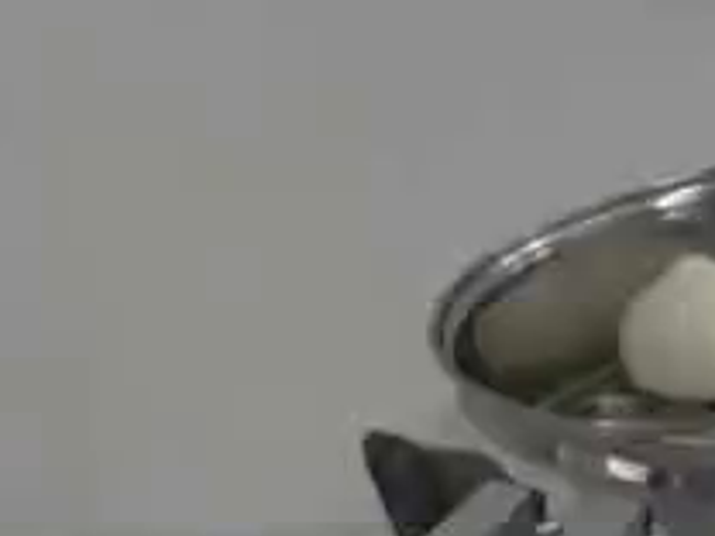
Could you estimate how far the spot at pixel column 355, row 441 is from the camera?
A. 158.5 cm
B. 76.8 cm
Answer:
B. 76.8 cm
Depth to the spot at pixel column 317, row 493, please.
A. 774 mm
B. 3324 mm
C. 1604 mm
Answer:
A. 774 mm
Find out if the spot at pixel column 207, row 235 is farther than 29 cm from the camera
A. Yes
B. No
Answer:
A. Yes
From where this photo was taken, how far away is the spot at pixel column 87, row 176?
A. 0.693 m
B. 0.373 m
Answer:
A. 0.693 m
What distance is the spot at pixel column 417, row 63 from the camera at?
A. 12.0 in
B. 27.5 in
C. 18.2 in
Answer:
B. 27.5 in
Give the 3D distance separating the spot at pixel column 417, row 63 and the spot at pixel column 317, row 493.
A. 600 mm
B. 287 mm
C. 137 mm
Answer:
B. 287 mm
